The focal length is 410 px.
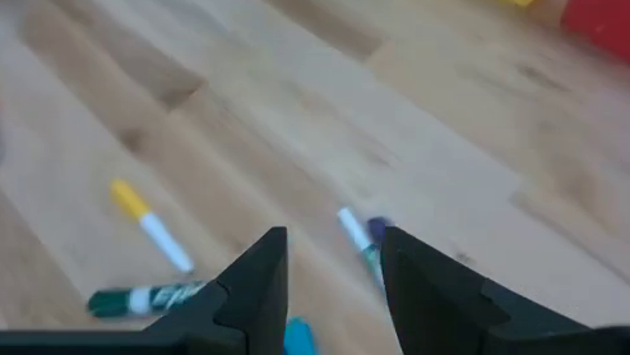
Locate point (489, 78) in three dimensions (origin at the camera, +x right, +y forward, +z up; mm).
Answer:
(134, 325, 77)

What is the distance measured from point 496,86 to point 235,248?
0.230 metres

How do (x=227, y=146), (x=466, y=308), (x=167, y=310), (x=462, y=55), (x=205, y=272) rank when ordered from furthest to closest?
(x=462, y=55) > (x=227, y=146) > (x=205, y=272) > (x=167, y=310) > (x=466, y=308)

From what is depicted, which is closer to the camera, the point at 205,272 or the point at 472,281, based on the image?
the point at 472,281

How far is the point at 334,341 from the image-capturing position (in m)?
0.253

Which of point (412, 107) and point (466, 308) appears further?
point (412, 107)

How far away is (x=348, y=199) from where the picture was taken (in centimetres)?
28.9

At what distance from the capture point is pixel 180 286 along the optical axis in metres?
0.253

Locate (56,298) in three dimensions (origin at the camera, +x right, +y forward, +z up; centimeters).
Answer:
(-17.3, 26.8, -8.1)

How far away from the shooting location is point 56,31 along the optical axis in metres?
0.363

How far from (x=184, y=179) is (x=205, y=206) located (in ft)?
0.092

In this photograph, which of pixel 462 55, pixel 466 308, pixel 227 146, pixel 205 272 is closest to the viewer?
pixel 466 308

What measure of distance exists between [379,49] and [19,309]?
1.065 ft

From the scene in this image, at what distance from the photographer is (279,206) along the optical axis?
289mm

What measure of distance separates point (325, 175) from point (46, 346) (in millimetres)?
265

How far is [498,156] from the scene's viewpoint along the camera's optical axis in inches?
11.76

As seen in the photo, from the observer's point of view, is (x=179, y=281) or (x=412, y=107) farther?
(x=412, y=107)

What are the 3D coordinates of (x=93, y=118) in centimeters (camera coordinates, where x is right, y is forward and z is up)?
(-17.9, 32.4, 4.8)

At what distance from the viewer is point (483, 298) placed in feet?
0.224

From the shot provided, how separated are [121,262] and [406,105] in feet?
0.769

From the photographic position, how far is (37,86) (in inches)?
13.35

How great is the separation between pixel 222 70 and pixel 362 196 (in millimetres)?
157

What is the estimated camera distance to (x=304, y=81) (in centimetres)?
33.1
